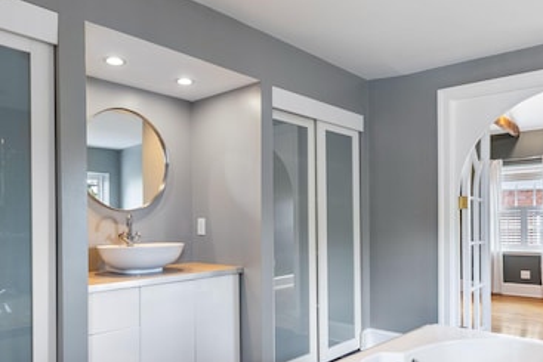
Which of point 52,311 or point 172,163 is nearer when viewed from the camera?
point 52,311

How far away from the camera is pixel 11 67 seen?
1859 mm

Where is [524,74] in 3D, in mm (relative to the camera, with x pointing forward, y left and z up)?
(3367, -1841, 763)

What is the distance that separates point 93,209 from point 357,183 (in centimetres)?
224

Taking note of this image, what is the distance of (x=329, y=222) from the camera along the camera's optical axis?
3626 mm

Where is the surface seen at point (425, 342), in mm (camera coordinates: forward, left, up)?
(2250, -797, -847)

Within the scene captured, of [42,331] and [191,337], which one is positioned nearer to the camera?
[42,331]

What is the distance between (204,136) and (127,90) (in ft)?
2.12

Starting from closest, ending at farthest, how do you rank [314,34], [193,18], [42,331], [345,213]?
[42,331], [193,18], [314,34], [345,213]

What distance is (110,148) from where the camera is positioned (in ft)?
9.77

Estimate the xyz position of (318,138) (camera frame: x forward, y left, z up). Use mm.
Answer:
(3565, -370, 332)

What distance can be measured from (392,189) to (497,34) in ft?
4.57

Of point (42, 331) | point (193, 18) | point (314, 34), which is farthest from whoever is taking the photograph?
point (314, 34)

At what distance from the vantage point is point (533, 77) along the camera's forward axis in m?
3.32

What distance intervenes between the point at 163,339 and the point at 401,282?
7.12ft

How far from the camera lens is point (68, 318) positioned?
1.89m

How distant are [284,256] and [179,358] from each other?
3.46 ft

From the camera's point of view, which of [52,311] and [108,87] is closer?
[52,311]

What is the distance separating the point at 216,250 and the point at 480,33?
237 cm

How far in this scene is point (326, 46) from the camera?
3.31 metres

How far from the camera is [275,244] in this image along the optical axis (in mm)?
3145

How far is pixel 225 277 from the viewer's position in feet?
9.62

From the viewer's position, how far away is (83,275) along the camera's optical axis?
77.5 inches
